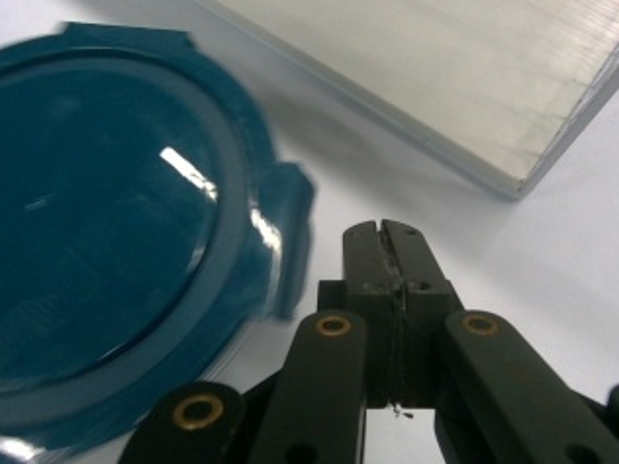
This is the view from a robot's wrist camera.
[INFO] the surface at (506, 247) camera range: 0.191 metres
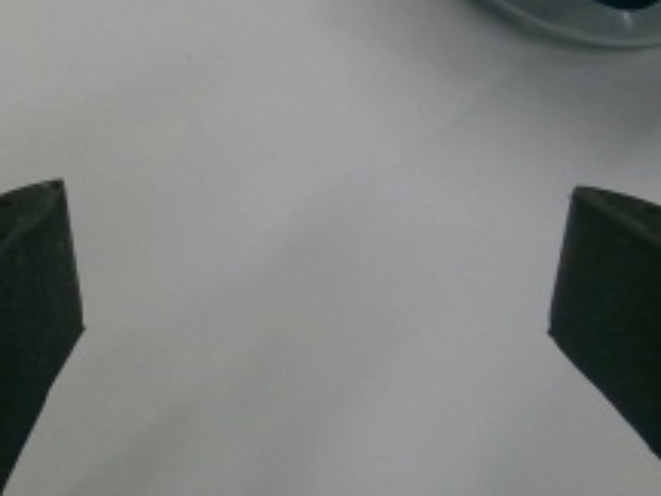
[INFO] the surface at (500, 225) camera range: 0.201 metres
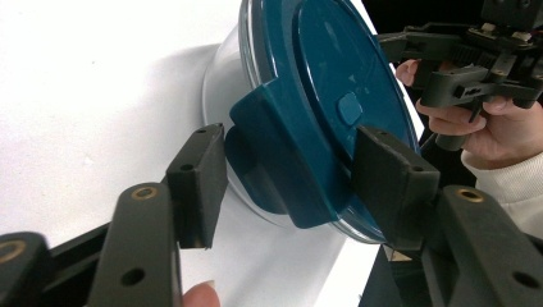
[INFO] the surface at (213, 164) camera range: 0.083 metres
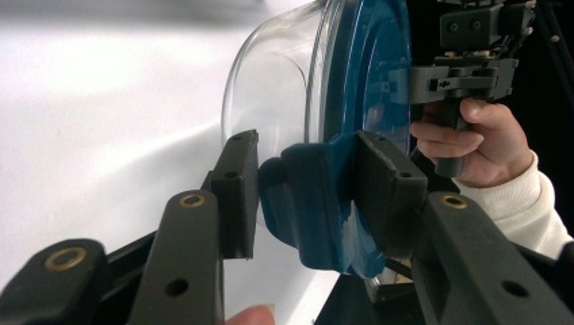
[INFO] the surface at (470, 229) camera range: 0.063 metres
